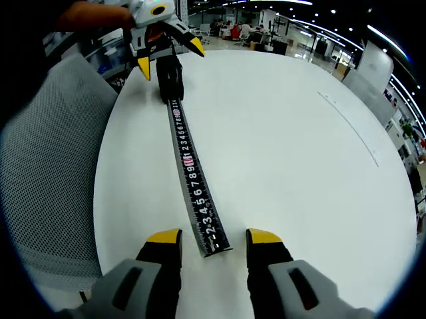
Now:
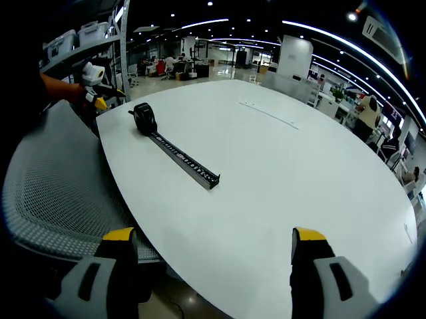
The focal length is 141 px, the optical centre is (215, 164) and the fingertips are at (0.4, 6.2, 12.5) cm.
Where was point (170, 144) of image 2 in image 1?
[183, 122]
